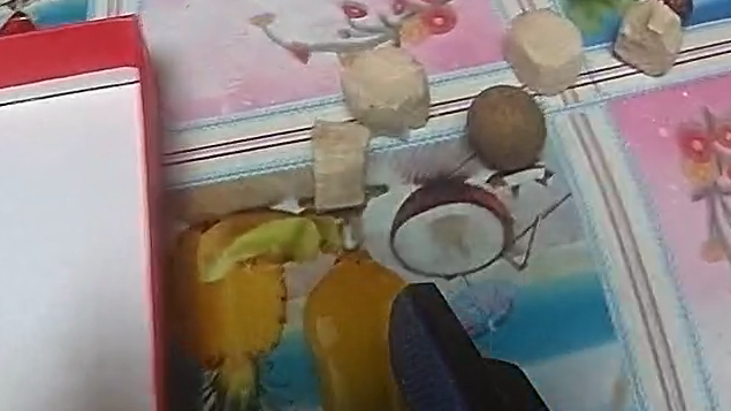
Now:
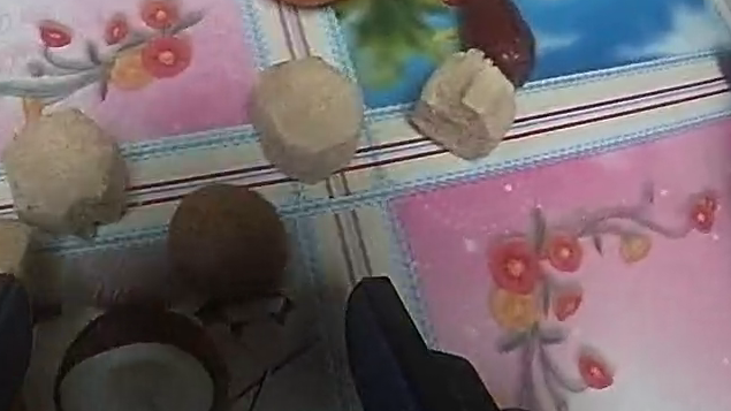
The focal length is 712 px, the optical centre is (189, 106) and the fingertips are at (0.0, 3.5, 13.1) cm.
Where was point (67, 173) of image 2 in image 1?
[397, 81]
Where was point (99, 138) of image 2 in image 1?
[413, 63]
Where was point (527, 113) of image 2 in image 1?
[690, 46]
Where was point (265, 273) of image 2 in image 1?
[532, 150]
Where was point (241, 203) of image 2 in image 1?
[515, 97]
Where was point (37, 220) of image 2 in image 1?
[375, 120]
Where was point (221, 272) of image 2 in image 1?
[505, 149]
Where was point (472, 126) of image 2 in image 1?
[656, 45]
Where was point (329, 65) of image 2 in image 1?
[556, 13]
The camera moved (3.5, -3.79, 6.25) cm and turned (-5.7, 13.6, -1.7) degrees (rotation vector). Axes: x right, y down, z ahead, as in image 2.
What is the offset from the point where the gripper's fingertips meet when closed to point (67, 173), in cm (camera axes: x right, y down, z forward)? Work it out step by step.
Same point in image 1: (397, 81)
Lens distortion: small
Without the rotation = (397, 81) rotated by (5.7, -13.6, 1.7) degrees = (225, 15)
Shift in x = 225 − 67 = 158 px
Pixels from centre = 225 − 189 = 36 px
Depth = (focal length × move right − pixels from centre × move ahead) / shift = (712 × 3.5 − 36 × 6.25) / 158 = (2492 − 225) / 158 = 2267 / 158 = 14.3 cm
Right of the camera = (x − centre x) × depth / focal length = (67 − 189) × 14.3 / 712 = -2.5 cm
Down from the camera = (y − centre y) × depth / focal length = (173 − 106) × 14.3 / 712 = 1.3 cm
Offset = (right, down, depth) − fingertips = (-2.5, 1.3, 14.3) − (0.0, 3.5, 13.1) = (-2.5, -2.2, 1.2) cm
Between the fingers? no
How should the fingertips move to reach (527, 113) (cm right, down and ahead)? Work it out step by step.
Same point in image 1: (690, 46)
Lens distortion: too large to triangulate
Depth ≈ 15.8 cm
Right of the camera ≈ 8.2 cm
Down from the camera ≈ 0.2 cm
Offset = (right, down, depth) − fingertips = (8.2, 0.2, 15.8) − (0.0, 3.5, 13.1) = (8.2, -3.3, 2.7) cm
Between the fingers? no
